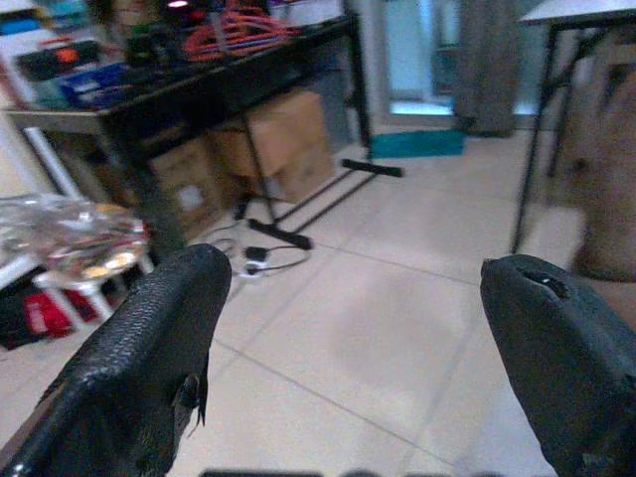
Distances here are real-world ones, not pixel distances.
dist pixel [486, 285] to pixel [244, 282] - 137.0 centimetres.
camera range to pixel [560, 290] - 7.5 centimetres.
farther from camera (pixel [486, 285] vs pixel [4, 372]) - Pixel [4, 372].
